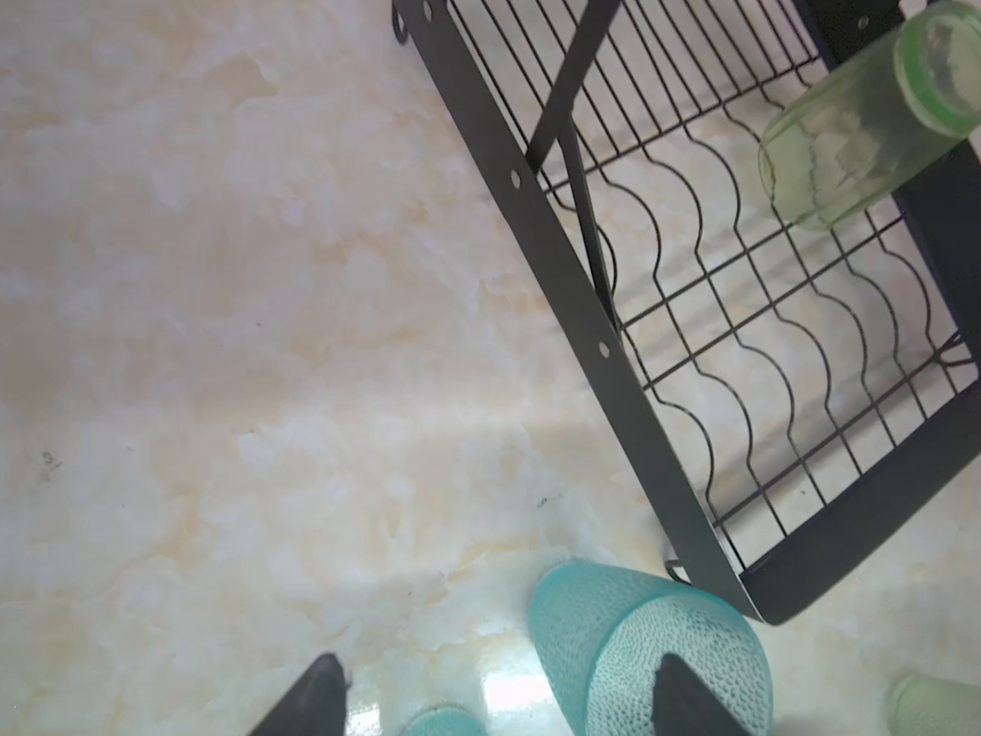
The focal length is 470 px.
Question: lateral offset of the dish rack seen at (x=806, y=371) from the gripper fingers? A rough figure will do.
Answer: 22 centimeters right.

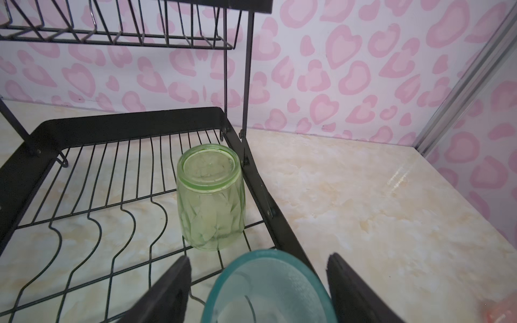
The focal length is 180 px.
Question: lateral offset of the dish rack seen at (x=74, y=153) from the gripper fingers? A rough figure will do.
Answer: 33 centimeters left.

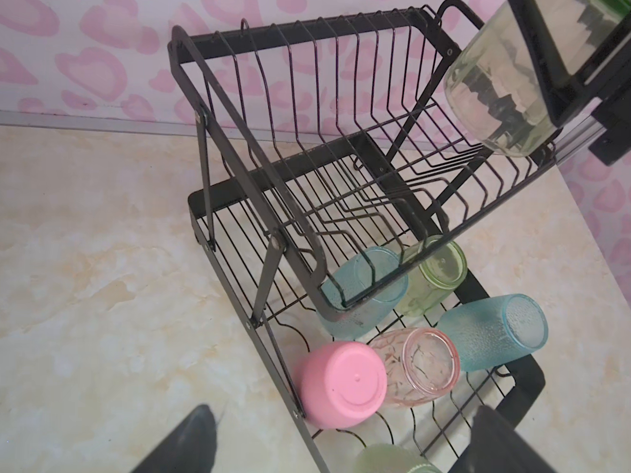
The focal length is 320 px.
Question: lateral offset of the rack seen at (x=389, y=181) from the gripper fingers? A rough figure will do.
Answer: 7 centimeters right.

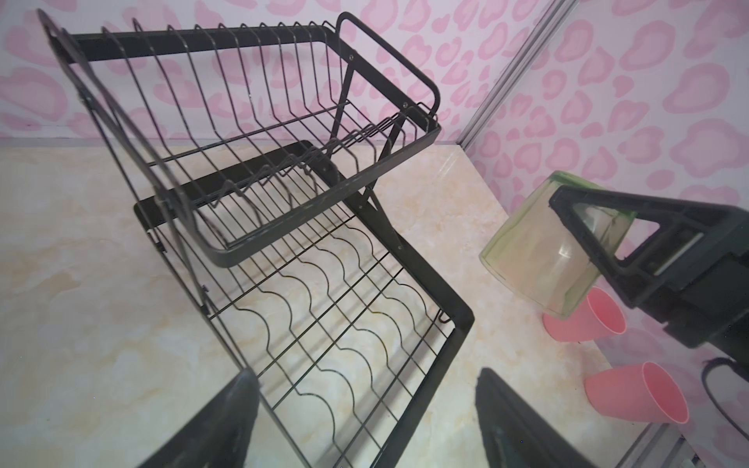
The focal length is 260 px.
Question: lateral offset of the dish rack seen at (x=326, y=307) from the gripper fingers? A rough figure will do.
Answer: 6 centimeters left.

